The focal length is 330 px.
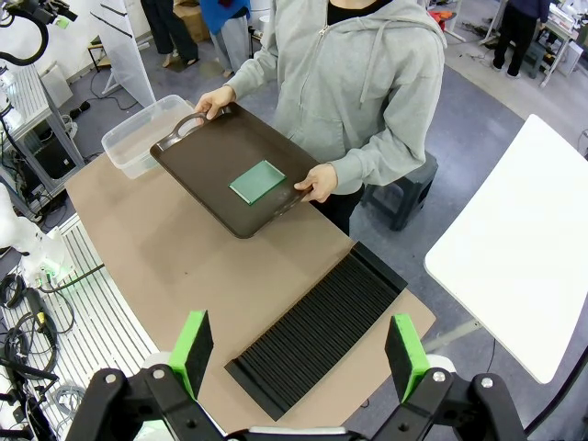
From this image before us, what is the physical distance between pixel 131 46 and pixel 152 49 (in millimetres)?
1535

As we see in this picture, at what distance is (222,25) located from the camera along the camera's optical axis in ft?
6.92

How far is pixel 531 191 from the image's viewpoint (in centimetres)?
105.5

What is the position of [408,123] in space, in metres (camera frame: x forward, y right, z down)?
(0.735, 0.272, -0.247)

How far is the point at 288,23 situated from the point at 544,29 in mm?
4415

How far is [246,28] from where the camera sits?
2204 millimetres

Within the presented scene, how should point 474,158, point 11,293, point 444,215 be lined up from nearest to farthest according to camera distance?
point 11,293 → point 444,215 → point 474,158

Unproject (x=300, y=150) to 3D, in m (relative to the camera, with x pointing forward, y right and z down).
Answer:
(0.864, 0.017, -0.204)

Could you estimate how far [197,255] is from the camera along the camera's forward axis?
0.91m

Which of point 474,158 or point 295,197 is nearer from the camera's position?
point 295,197

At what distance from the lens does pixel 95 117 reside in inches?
97.09

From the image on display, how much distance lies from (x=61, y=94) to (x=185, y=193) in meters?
2.75

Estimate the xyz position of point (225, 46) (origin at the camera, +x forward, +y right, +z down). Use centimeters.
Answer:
(235.3, -55.3, -145.0)

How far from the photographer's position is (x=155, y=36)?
8.103 feet

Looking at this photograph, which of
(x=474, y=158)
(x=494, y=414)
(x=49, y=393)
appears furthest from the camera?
(x=474, y=158)

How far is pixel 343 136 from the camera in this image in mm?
859

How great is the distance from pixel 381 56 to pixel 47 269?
121.3 centimetres

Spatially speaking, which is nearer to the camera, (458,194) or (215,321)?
(215,321)

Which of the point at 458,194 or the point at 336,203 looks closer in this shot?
the point at 336,203

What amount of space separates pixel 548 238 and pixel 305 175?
917 mm

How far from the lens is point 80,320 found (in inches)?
36.15

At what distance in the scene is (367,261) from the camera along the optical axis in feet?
2.87

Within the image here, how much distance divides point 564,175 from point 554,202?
0.21m
